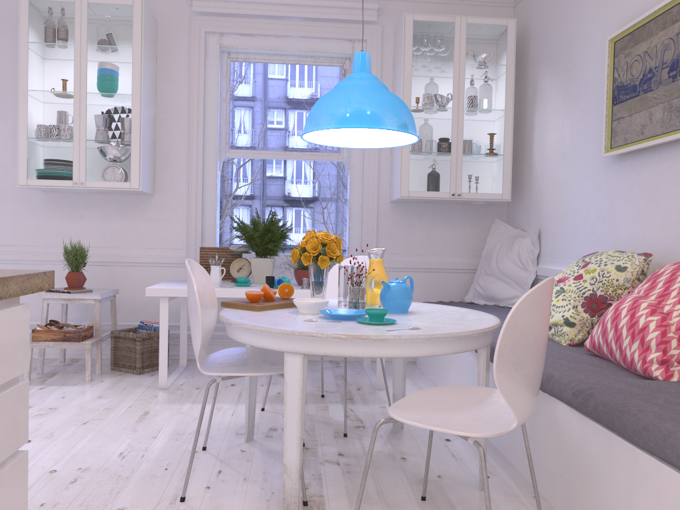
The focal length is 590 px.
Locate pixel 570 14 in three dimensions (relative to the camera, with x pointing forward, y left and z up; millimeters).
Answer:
(3667, -1433, 1495)

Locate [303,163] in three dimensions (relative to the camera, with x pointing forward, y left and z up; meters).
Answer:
(7.85, 0.49, 1.23)

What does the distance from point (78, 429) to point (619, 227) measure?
2.87 meters

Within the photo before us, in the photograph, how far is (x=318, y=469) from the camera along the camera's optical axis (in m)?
2.38

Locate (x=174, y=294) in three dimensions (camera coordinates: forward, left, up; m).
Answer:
(3.48, 0.98, -0.23)

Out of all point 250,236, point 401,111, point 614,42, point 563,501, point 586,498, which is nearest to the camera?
point 586,498

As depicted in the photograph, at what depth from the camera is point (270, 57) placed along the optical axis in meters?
4.61

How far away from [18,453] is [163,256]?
3.27 metres

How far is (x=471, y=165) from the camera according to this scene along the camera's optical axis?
13.9ft

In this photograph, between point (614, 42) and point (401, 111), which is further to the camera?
point (614, 42)

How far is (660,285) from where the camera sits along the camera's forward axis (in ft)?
7.15

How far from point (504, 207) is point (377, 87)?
232cm

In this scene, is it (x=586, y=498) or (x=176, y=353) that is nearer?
(x=586, y=498)

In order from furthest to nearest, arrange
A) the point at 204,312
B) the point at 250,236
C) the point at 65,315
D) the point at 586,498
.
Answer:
the point at 65,315, the point at 250,236, the point at 204,312, the point at 586,498

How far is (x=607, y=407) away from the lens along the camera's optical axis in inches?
68.0

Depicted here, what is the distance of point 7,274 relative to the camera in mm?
1226

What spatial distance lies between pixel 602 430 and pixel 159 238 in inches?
138

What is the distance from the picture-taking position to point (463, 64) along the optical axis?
4.20 meters

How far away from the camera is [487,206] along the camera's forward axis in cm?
465

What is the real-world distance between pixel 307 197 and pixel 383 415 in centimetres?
505

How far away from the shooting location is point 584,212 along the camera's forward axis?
3.43m

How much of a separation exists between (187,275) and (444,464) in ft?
4.31
